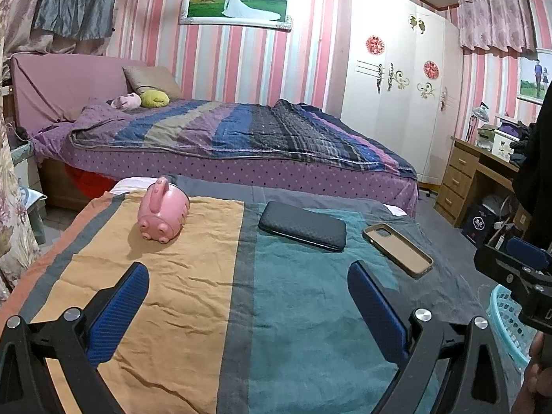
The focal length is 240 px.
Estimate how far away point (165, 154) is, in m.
0.97
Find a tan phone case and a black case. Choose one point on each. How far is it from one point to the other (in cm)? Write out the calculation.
Tan phone case: at (398, 248), depth ≈ 38.7 cm
Black case: at (303, 226), depth ≈ 41.2 cm
Difference in the image plane ≈ 19.4 cm
Depth difference = 41.2 − 38.7 = 2.5 cm
Total distance = √(difference in the image plane² + depth difference²) = √(19.4² + 2.5²) = 19.6 cm
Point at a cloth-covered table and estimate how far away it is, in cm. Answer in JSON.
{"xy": [278, 320], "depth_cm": 25.5}
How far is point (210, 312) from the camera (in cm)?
25.4
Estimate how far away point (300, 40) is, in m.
2.39
